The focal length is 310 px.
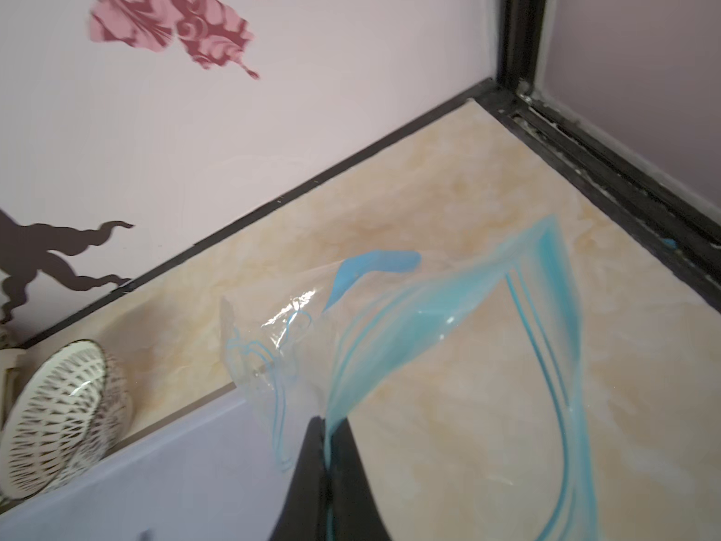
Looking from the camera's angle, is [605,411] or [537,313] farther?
[537,313]

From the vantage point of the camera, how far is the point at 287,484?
22.2cm

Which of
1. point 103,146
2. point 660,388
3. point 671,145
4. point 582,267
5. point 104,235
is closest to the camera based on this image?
point 660,388

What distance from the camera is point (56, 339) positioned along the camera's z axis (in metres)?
0.385

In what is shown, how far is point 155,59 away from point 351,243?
0.247m

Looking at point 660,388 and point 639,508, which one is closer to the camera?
point 639,508

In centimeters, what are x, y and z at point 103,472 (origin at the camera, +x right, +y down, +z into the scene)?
(-23.5, 17.2, 26.6)

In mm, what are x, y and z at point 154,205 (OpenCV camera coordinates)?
(-258, -76, 361)

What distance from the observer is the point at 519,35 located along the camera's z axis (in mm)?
348

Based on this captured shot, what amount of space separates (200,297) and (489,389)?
0.300m

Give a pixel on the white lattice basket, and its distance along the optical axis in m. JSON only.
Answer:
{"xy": [61, 413], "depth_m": 0.281}

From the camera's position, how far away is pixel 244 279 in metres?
0.335

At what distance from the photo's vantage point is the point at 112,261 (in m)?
0.392

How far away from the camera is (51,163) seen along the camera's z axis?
0.293 meters

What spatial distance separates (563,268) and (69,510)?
453 mm

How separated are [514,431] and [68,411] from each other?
1.293 ft

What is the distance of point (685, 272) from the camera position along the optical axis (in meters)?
0.224

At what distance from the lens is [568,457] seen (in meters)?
0.191
